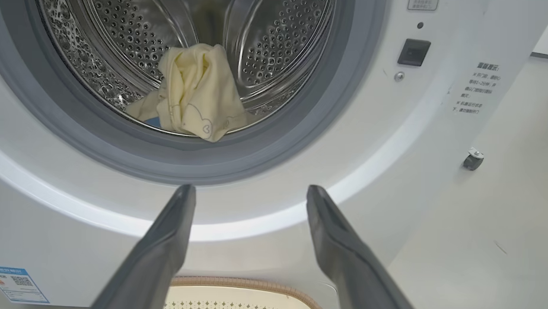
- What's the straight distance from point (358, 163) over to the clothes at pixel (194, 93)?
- About 217 millimetres.
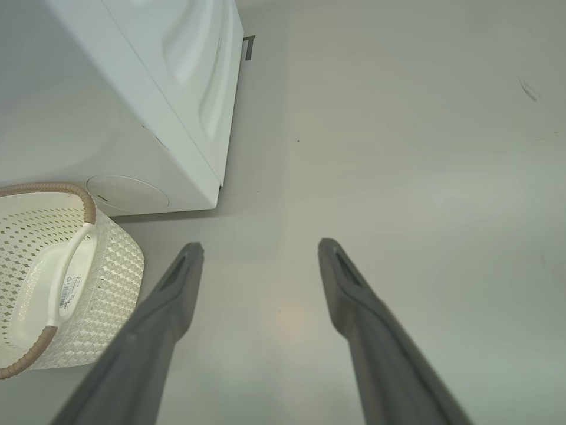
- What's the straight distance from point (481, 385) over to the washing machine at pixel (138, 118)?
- About 436 millimetres.
